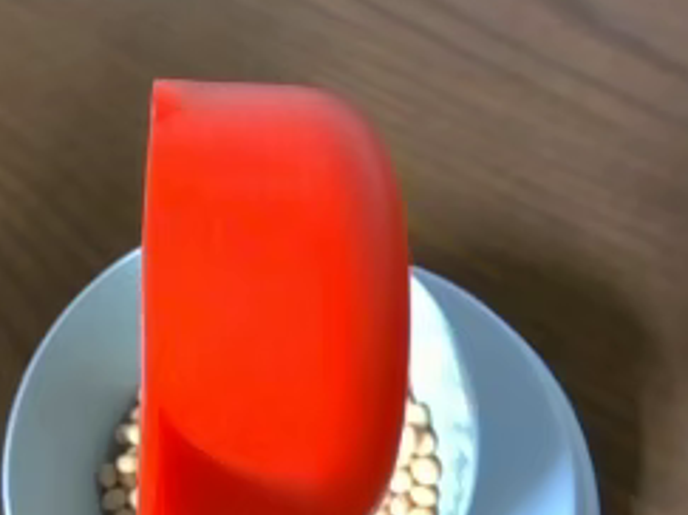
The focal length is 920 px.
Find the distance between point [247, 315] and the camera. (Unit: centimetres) That's 9.1 cm.
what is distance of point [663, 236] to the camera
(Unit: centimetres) I'd estimate 30.8 cm.
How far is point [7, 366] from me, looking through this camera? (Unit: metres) The camera is 0.344 m from point [7, 366].
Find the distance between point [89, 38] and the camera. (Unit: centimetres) Estimated at 41.4 cm.
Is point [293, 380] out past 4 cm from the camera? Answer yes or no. yes
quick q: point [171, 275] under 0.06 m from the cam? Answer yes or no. no
